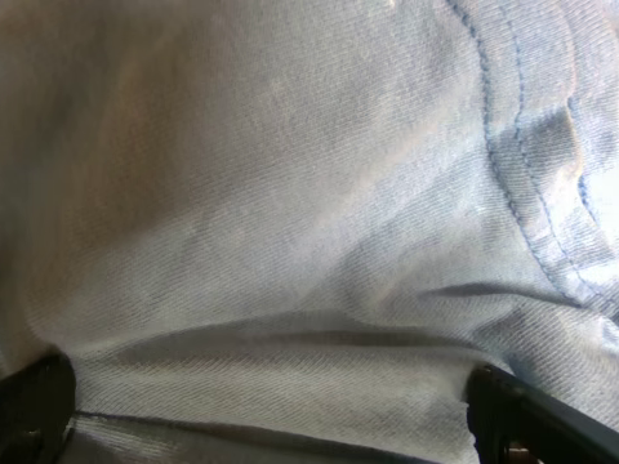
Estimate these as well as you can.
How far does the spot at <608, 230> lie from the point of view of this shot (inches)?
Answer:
4.2in
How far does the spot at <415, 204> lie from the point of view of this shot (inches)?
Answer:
3.8in
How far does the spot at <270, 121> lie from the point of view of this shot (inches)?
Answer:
3.4in
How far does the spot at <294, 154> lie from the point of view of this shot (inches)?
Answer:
3.4in
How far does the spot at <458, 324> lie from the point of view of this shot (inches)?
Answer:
4.2in
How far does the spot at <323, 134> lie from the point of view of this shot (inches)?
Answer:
3.4in
